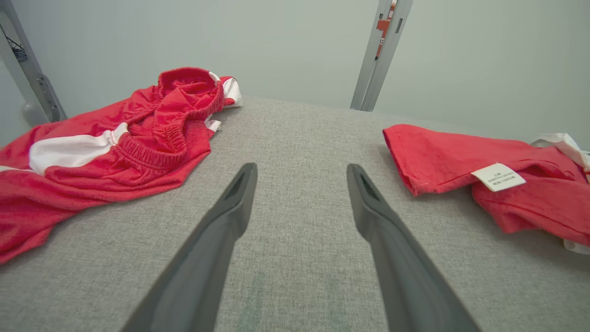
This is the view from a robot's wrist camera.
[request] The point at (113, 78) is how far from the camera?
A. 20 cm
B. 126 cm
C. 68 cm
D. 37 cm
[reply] C
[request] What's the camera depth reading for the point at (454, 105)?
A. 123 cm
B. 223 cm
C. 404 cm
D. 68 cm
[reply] D
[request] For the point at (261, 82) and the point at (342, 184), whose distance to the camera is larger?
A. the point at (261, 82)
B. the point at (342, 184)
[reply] A
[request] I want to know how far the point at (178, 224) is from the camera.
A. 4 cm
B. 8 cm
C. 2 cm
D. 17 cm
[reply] D
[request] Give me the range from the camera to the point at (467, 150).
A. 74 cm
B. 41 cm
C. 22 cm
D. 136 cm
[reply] C
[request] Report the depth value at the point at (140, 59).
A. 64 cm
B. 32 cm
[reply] A
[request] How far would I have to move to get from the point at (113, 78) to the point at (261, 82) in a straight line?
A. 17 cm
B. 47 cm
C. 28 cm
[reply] B
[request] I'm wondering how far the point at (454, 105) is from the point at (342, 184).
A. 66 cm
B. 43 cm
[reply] A
